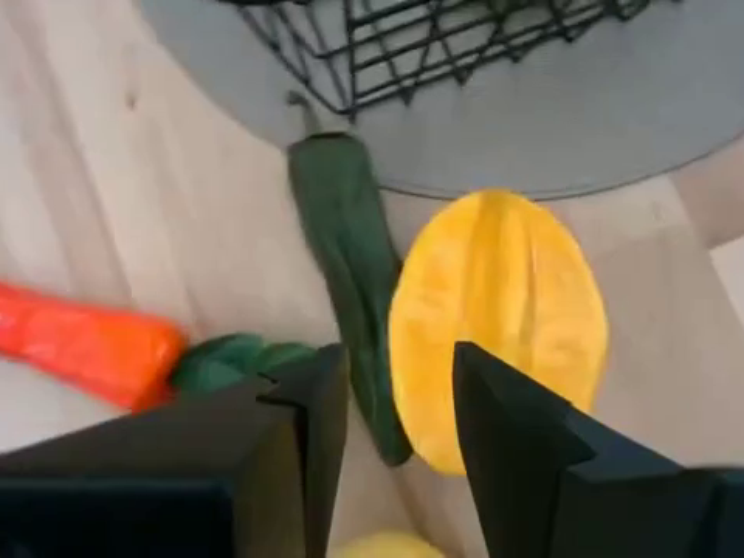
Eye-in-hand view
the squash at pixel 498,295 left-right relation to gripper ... right
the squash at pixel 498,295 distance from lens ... 167mm
